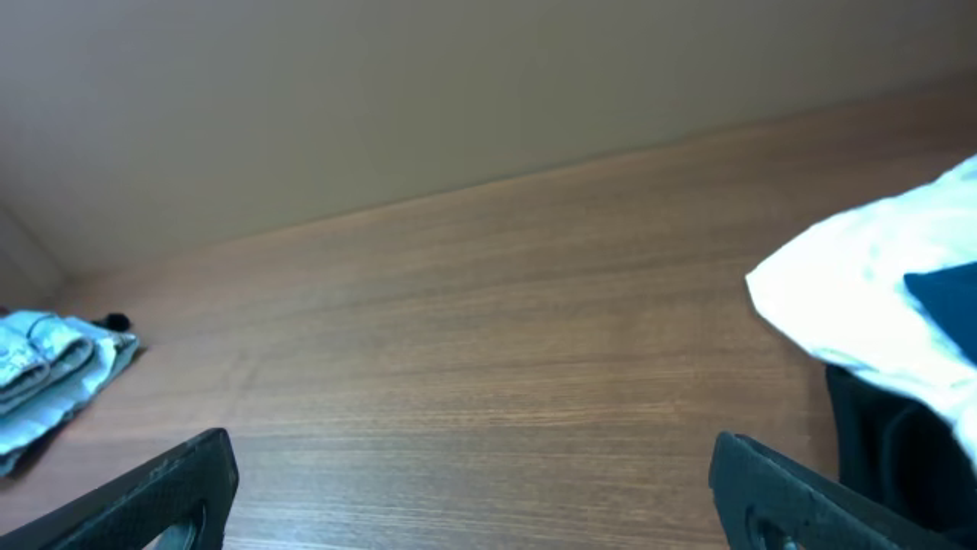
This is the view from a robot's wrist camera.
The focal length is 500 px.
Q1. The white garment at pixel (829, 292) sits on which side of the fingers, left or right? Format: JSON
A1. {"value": "right"}

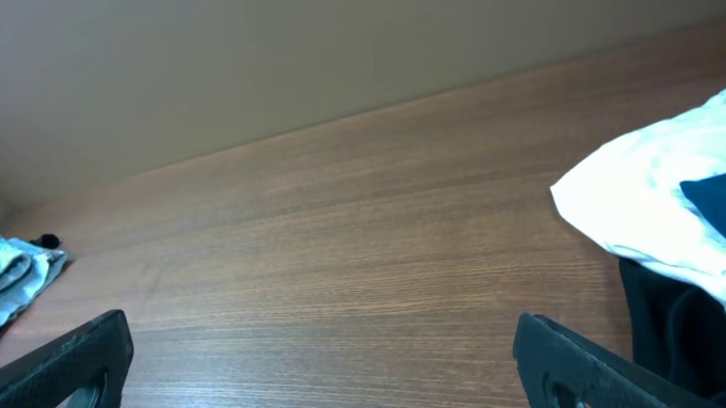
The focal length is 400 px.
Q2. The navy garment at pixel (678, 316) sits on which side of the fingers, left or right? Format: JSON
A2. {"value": "right"}

